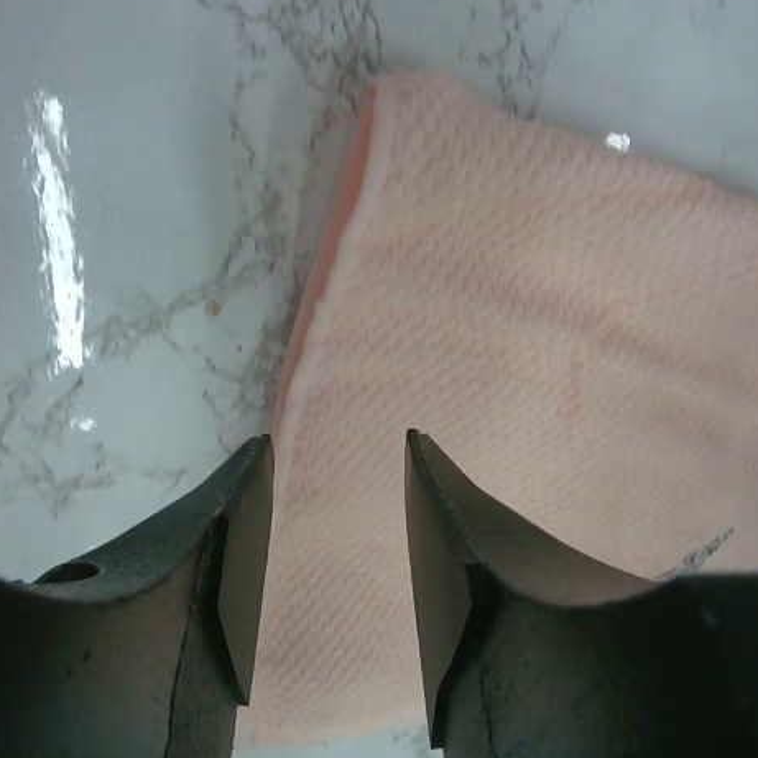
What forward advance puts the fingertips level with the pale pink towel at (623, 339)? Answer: 7.7 centimeters.
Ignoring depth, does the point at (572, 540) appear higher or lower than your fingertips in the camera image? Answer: Lower.
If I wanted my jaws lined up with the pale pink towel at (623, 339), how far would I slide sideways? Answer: Right by 10.4 centimeters.
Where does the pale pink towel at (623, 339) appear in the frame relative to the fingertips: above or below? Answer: Above.
